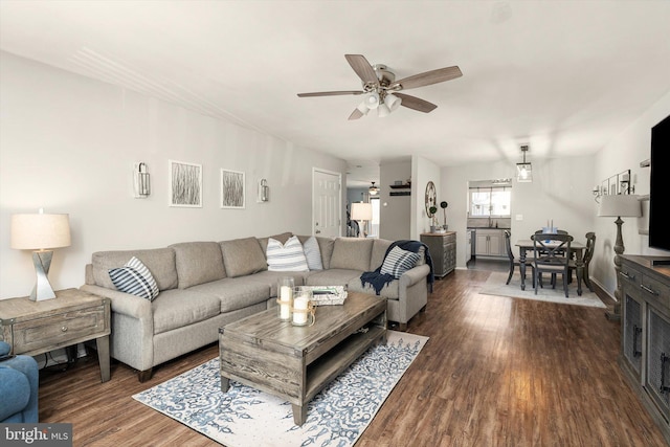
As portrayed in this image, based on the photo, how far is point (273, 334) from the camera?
218cm

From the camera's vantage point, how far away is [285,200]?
5.32 m

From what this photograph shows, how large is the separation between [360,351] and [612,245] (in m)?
4.56

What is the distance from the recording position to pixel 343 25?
81.2 inches

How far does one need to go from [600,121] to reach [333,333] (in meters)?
4.18

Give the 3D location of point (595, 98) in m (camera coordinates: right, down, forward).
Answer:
(2.52, -1.21, 3.29)

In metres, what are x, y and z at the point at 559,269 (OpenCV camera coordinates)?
(3.38, 0.69, 5.11)

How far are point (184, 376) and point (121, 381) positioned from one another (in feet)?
1.44

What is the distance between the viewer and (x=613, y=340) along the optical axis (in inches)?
129

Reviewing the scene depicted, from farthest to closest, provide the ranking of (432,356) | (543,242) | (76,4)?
(543,242), (432,356), (76,4)

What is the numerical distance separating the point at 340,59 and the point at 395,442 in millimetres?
2508

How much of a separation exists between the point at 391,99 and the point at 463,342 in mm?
2327

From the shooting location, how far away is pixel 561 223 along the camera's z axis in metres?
6.82

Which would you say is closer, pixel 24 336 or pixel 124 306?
pixel 24 336

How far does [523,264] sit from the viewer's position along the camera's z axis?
17.5 feet

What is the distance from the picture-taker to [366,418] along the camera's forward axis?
204cm

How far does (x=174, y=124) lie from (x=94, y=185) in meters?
1.06

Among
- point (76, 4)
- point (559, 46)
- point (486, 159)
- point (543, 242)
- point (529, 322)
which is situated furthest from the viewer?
point (486, 159)

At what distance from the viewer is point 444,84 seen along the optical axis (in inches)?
117

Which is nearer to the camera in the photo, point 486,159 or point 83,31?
point 83,31

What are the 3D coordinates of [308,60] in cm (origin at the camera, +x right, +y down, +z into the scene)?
(-20, -122, 253)

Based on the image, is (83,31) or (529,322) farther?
(529,322)

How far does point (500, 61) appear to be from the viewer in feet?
8.23
